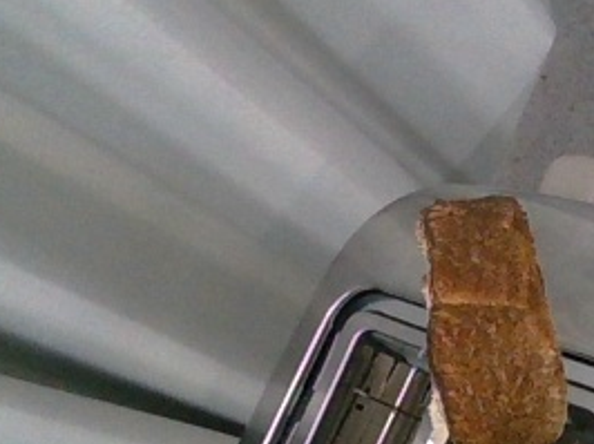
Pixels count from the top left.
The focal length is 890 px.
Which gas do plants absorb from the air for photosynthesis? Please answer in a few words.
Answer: Carbon dioxide
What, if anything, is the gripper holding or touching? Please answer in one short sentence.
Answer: No gripper is visible, so it cannot be determined whether it is holding or touching anything.
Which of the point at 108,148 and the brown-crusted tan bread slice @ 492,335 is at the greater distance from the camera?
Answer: point at 108,148
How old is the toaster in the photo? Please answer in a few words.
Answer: The photo cannot show that.
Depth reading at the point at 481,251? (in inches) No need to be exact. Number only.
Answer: 4
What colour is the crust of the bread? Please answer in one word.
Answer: Brown
